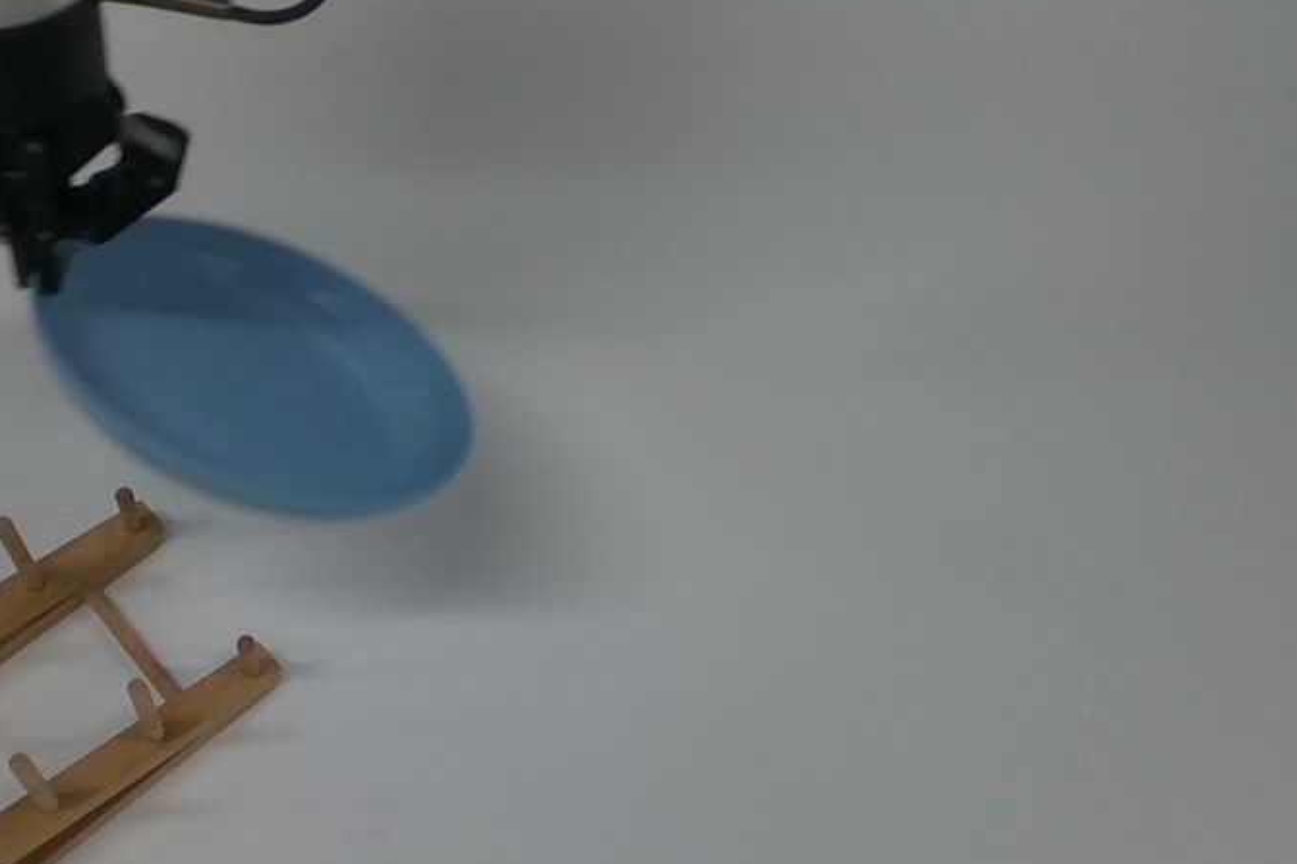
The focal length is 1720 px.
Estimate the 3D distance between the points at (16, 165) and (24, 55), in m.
0.09
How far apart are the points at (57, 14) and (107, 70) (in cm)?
5.0
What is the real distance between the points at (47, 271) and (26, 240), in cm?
1.5
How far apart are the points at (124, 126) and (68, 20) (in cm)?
6.8
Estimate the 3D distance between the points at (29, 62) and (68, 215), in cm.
11.3
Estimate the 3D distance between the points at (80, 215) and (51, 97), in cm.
9.2
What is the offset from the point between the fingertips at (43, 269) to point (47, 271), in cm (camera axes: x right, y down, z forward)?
0.6, 0.2, -1.8
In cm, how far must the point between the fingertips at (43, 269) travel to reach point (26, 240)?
2.4
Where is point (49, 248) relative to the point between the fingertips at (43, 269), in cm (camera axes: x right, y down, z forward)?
1.0, -0.6, -3.2
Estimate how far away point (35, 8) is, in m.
0.55
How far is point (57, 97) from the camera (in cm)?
59.4
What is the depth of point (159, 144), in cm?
64.4
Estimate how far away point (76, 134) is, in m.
0.63
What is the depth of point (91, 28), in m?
0.59
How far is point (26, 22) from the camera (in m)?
0.57
